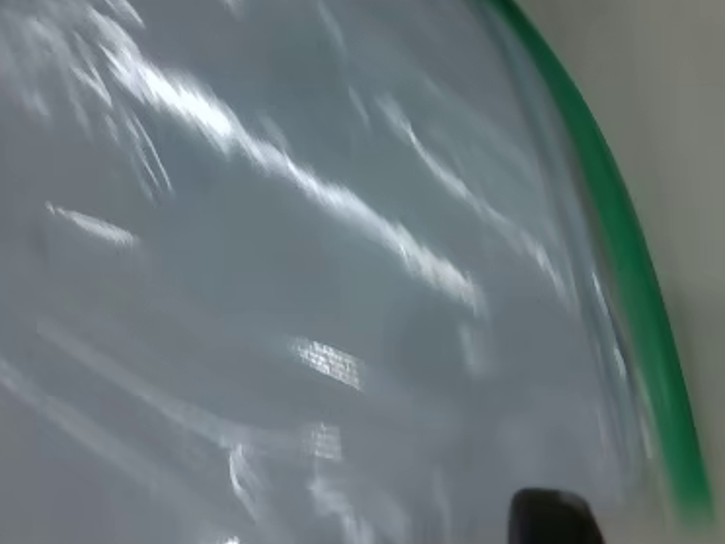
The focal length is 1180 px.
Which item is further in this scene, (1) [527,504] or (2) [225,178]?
(2) [225,178]

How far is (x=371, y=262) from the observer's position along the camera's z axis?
324 millimetres

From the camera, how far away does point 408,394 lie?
321 mm

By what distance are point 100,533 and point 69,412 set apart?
3.3cm

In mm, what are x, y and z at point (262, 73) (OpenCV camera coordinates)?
(-28, -56, 330)

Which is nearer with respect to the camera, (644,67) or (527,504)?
(527,504)

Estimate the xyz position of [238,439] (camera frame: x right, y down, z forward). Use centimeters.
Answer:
(-3.3, 4.5, 32.0)

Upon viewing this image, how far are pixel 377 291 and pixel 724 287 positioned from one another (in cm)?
9.4

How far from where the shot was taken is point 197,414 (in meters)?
0.321

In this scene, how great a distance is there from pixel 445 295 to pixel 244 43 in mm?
90

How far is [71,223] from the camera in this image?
327 millimetres

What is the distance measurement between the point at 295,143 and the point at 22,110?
0.077 m

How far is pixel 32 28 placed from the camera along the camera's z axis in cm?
33.2

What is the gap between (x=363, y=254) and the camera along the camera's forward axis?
32.5cm

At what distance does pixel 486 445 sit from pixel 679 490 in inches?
2.04

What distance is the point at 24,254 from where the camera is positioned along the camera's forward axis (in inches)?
12.84

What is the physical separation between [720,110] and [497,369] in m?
0.095

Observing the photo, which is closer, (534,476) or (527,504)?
(527,504)

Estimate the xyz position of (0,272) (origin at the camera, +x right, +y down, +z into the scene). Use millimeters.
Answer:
(-100, 0, 326)

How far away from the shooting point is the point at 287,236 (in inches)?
12.81

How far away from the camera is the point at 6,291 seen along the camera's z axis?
0.325 m
